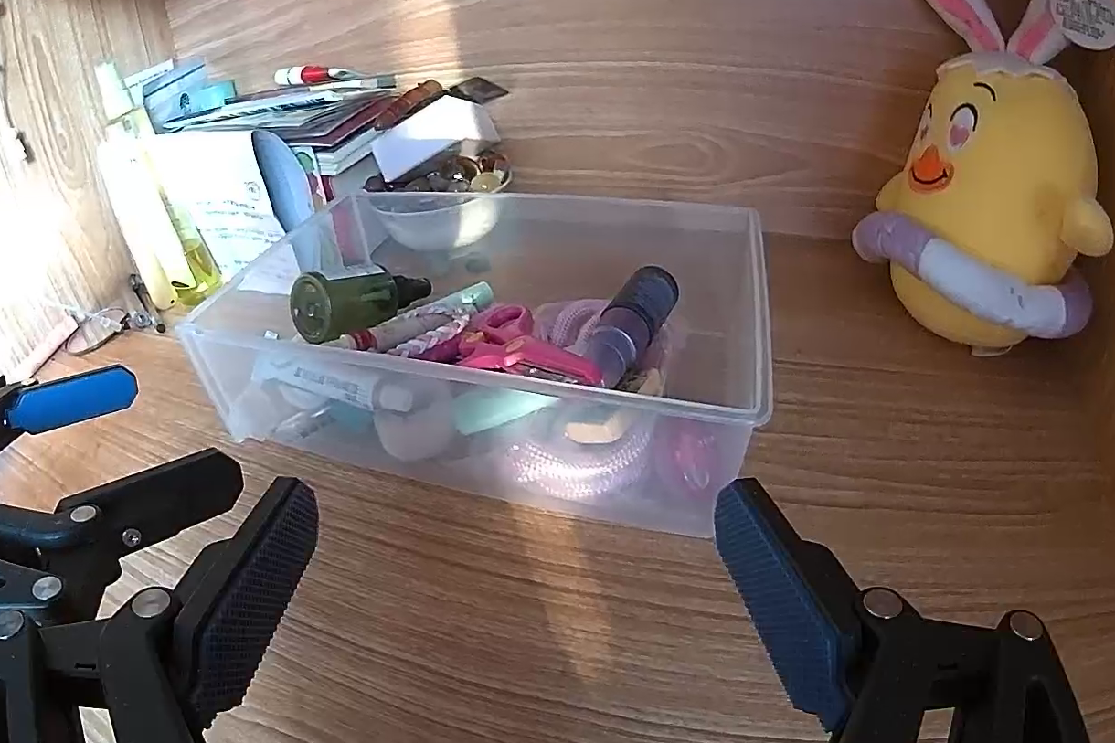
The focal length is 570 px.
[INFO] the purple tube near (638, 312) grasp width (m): 0.024
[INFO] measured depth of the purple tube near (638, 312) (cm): 23.8
